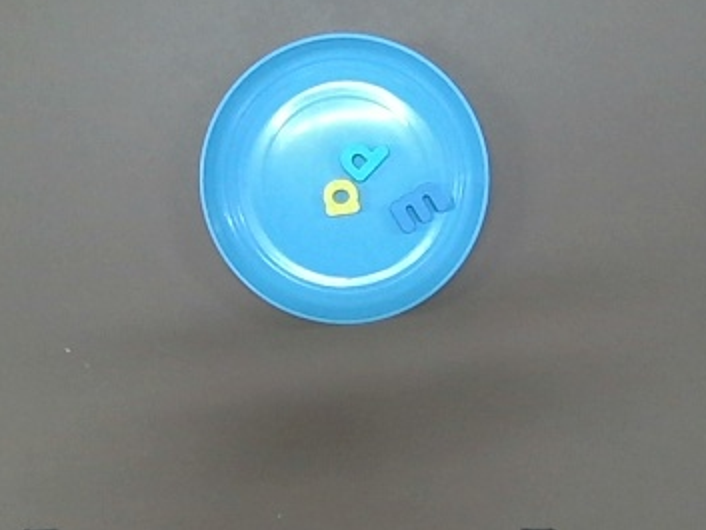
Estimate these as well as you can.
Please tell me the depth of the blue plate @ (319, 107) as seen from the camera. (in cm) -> 53.8 centimeters.
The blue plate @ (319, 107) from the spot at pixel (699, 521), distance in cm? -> 42.0 centimeters.
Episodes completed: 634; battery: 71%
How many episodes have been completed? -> 634 episodes have been completed.
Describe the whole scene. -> A round blue plate sits on a plain grey-brown surface. On the plate are three small letter-shaped pieces: one yellow, one teal and one blue that looks like an m. The rest of the surface is mostly empty.
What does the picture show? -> The picture shows a blue plate holding three colourful letter-shaped pieces on a plain grey-brown surface.
